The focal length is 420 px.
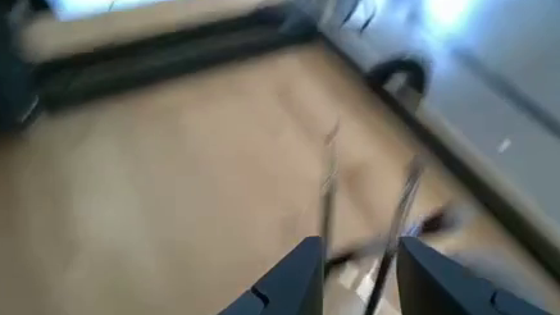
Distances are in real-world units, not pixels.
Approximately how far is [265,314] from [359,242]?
27.0 cm

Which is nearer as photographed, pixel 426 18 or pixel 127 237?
pixel 127 237

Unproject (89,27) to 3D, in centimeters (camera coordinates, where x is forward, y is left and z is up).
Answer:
(50.5, 21.3, 14.6)

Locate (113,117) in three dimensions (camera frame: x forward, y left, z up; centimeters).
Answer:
(42.3, 15.8, 3.8)

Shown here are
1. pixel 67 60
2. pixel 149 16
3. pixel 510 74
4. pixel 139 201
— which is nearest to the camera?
pixel 139 201

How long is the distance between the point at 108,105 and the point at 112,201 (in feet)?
0.40

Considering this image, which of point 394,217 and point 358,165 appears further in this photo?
point 358,165

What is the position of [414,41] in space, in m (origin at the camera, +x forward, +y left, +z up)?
(2.102, -0.693, 0.592)

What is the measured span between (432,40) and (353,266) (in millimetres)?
2067

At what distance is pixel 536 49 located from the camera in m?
2.05

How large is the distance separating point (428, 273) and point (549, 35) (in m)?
2.61

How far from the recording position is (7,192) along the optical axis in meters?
0.36

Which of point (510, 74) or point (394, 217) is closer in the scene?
point (394, 217)

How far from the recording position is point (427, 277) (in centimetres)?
7.9

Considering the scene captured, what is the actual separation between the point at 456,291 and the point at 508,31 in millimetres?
2525

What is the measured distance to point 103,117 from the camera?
423 millimetres

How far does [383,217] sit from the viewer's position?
33.9 cm

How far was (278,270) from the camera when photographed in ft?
0.27

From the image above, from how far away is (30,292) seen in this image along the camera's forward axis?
0.987 ft

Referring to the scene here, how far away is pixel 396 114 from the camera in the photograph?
0.41 meters

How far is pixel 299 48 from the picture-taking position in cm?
50.5

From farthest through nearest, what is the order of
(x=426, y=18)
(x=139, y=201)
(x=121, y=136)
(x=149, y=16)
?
1. (x=426, y=18)
2. (x=149, y=16)
3. (x=121, y=136)
4. (x=139, y=201)

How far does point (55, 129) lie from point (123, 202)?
0.381ft
